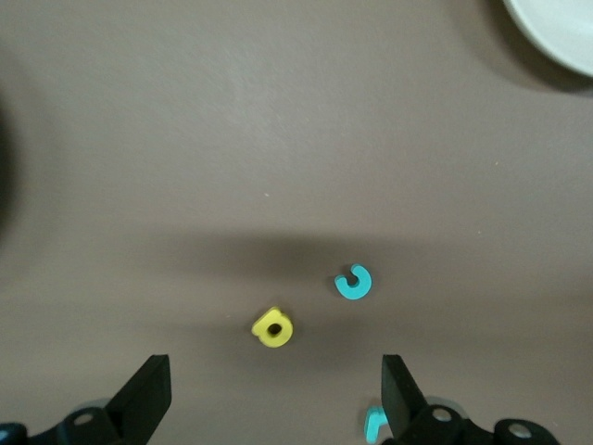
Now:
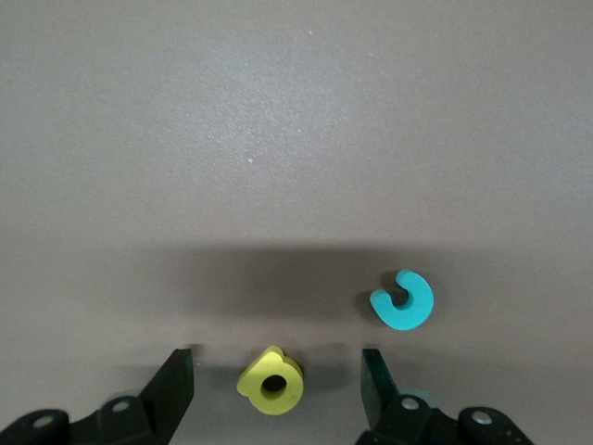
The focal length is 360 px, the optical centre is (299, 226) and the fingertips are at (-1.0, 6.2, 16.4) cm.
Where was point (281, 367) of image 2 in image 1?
[279, 319]
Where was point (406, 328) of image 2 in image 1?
[354, 298]
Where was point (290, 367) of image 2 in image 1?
[285, 319]
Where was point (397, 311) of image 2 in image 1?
[349, 288]
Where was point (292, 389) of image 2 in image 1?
[285, 332]
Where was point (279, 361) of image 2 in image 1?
[278, 315]
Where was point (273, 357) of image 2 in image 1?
[275, 313]
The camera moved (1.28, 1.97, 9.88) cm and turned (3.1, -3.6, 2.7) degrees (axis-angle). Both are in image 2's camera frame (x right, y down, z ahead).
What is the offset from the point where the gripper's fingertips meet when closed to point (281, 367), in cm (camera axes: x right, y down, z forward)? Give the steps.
Match in image 1: (279, 319)
Lens distortion: small
Without the rotation = (279, 319) rotated by (-3.1, 3.6, -2.7) degrees = (306, 340)
Parallax in y = 340 - 367 = -27 px
Pixels from centre = 340 - 226 = 114 px
Depth = (focal length * move down - pixels from centre * move ahead) / parallax = (360 * 1.97 - 114 * 9.88) / (-27) = (709.2 - 1126.32) / (-27) = -417.12 / (-27) = 15.4 cm
Right of the camera = (x - centre x) * depth / focal length = (281 - 299) * 15.4 / 360 = -0.8 cm
Down from the camera = (y - centre y) * depth / focal length = (367 - 226) * 15.4 / 360 = 6.0 cm
Offset = (right, down, depth) - fingertips = (-0.8, 6.0, 15.4) - (-1.0, 6.2, 16.4) = (0.2, -0.2, -1.0) cm
If I closed now, would that point be between the fingertips? yes
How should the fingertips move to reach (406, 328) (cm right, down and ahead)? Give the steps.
Match in image 1: (354, 298)
Lens distortion: small
Without the rotation = (354, 298) rotated by (-3.1, 3.6, -2.7) degrees = (382, 316)
Parallax in x = 382 - 406 = -24 px
Pixels from centre = 382 - 299 = 83 px
Depth = (focal length * move right - pixels from centre * move ahead) / parallax = (360 * 1.28 - 83 * 9.88) / (-24) = (460.8 - 820.04) / (-24) = -359.24 / (-24) = 15.0 cm
Right of the camera = (x - centre x) * depth / focal length = (406 - 299) * 15.0 / 360 = 4.5 cm
Down from the camera = (y - centre y) * depth / focal length = (328 - 226) * 15.0 / 360 = 4.2 cm
Offset = (right, down, depth) - fingertips = (4.5, 4.2, 15.0) - (-1.0, 6.2, 16.4) = (5.5, -2.0, -1.4) cm
If I closed now, would that point be between the fingertips? no
